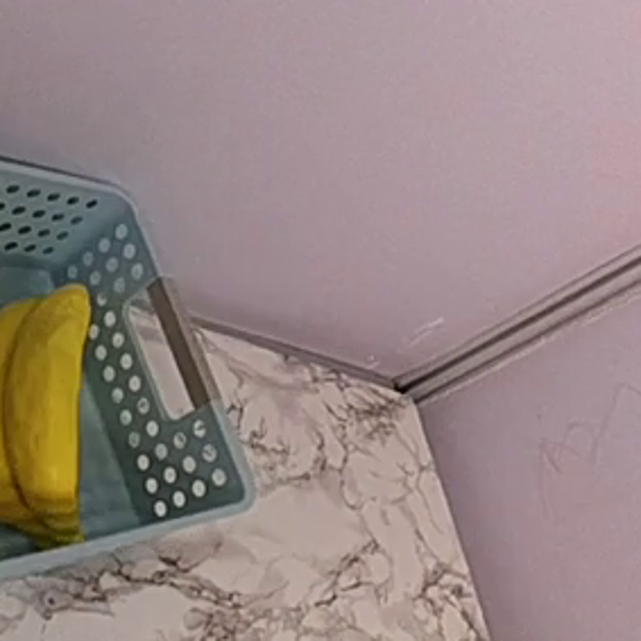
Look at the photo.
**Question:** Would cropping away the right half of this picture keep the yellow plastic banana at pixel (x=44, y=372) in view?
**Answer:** Yes.

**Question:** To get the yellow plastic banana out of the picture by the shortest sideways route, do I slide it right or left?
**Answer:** Left.

